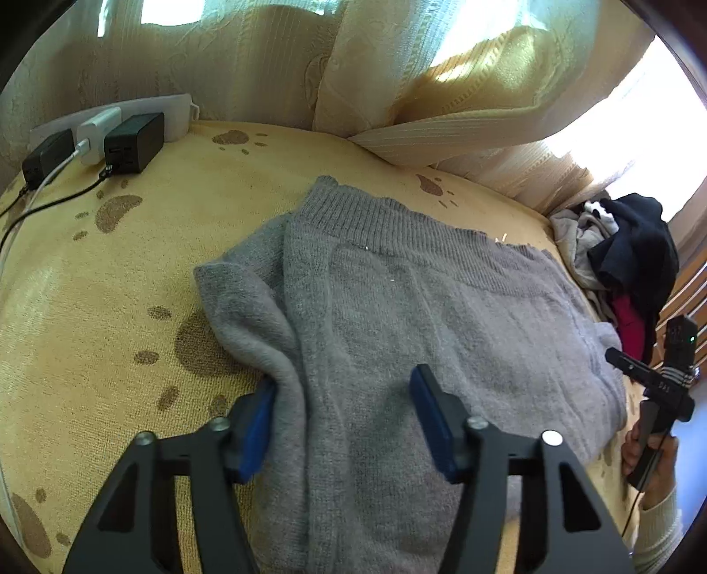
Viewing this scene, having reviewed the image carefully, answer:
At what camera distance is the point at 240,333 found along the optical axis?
109 millimetres

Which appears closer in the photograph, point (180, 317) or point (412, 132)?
point (180, 317)

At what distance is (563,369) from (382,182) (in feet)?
0.826

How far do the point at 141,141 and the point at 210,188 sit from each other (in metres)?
0.087

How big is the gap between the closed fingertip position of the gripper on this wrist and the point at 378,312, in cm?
3.7

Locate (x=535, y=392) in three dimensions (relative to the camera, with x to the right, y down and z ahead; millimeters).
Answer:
(127, 62, 144)

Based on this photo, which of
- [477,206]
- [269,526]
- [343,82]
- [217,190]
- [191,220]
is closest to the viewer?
[269,526]

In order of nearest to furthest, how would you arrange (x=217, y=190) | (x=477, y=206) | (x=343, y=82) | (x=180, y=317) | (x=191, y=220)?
(x=180, y=317)
(x=191, y=220)
(x=217, y=190)
(x=343, y=82)
(x=477, y=206)

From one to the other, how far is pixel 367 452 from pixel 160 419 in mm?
94

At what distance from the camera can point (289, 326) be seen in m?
0.119

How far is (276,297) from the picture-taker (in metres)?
0.131

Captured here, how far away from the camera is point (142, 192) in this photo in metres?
0.158

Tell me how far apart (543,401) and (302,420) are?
0.162m

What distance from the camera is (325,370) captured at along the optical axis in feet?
0.370

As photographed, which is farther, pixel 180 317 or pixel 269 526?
pixel 180 317

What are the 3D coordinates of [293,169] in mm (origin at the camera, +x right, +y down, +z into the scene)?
(-51, -122, 227)

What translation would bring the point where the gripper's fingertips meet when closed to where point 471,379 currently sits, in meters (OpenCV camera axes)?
(0.071, 0.010, 0.010)

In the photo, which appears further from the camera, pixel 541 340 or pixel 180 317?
pixel 541 340

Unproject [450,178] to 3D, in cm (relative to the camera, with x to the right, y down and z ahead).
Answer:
(14.7, -17.7, 34.1)

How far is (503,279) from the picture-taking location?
8.75 inches

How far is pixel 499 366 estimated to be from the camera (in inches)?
5.83

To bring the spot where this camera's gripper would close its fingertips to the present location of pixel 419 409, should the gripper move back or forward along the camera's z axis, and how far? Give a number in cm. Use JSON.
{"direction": "back", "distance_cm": 2.6}

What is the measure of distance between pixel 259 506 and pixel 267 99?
0.360 metres

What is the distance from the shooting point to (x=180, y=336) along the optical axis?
118 millimetres

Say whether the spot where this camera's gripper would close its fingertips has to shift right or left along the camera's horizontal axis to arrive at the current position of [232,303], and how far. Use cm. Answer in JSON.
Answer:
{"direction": "left", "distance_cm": 5.0}

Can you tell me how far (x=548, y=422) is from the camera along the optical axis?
0.438 feet

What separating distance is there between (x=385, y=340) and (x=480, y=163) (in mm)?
340
